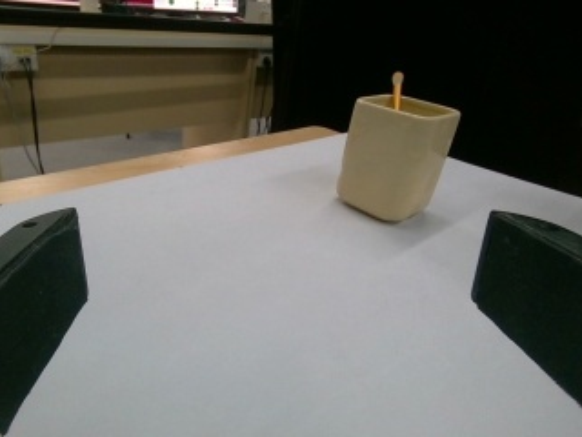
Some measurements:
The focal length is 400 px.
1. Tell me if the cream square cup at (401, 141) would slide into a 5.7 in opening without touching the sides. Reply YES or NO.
YES
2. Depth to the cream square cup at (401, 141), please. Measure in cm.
Approximately 36.3 cm
